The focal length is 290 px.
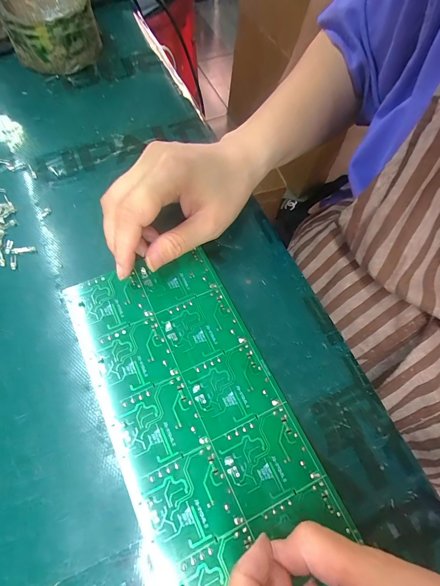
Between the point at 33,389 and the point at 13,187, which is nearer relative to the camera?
the point at 33,389

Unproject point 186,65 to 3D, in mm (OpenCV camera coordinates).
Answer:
(-113, -718, 964)

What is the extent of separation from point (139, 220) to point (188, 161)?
5.1 cm

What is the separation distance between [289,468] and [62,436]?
142mm

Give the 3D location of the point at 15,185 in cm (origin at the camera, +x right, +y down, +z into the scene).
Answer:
(-18.1, -9.3, 25.0)

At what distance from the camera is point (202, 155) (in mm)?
206

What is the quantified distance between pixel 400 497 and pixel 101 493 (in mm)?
178

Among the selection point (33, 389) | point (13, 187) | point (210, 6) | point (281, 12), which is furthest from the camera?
point (210, 6)

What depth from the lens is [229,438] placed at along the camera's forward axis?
0.172m

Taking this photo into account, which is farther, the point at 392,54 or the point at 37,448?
the point at 392,54

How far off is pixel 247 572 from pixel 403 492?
11.6 centimetres

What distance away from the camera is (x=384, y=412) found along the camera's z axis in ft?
0.639

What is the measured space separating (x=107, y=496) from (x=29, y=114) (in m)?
0.347

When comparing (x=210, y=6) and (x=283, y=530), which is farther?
(x=210, y=6)

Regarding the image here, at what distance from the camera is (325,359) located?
8.14 inches

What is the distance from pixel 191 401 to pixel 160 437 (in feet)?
0.091

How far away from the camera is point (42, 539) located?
14.8 centimetres

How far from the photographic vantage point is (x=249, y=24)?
94.3 centimetres

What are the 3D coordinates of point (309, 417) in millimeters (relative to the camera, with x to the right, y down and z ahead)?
(58, 83, 189)

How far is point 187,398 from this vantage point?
0.180 m

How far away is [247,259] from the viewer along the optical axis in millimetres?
239

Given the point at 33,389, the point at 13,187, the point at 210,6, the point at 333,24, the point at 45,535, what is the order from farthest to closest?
the point at 210,6 > the point at 333,24 > the point at 13,187 > the point at 33,389 > the point at 45,535

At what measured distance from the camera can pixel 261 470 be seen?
165 millimetres
